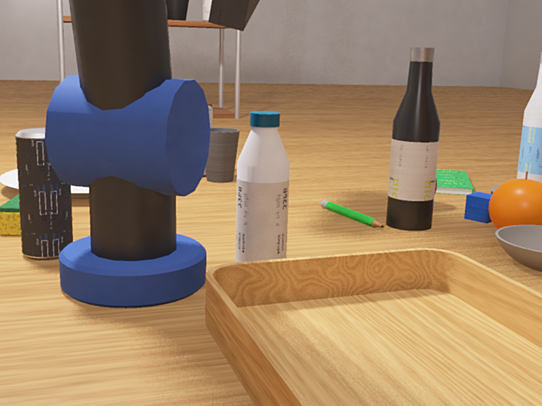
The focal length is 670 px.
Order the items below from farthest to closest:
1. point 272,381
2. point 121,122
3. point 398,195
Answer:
point 398,195
point 121,122
point 272,381

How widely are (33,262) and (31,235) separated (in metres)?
0.028

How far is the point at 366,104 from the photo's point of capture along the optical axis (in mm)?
2888

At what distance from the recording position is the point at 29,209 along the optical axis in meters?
0.691

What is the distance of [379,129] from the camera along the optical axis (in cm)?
197.9

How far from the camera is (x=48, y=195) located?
0.689 m

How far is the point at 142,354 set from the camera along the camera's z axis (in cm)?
49.9

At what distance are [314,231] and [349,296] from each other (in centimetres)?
23.3

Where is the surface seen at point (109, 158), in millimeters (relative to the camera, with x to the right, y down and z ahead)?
(-138, -38, 572)

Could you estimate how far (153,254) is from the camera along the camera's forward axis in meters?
0.608

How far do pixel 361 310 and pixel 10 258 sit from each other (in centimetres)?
37.5

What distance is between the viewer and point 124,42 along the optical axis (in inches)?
21.51

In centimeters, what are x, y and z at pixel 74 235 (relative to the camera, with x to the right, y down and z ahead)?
(-23.4, 3.9, 80.0)

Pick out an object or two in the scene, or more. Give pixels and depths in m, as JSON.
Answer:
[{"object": "cup", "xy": [222, 155], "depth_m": 1.120}, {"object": "bottle", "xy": [262, 192], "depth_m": 0.655}, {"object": "marker", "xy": [351, 214], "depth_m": 0.911}, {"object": "cube", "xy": [477, 207], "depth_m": 0.923}]

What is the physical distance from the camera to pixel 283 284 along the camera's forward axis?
0.597 m

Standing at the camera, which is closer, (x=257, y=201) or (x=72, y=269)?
(x=72, y=269)

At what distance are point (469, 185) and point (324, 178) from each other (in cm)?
24.8

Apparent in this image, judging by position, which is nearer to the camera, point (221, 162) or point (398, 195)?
point (398, 195)
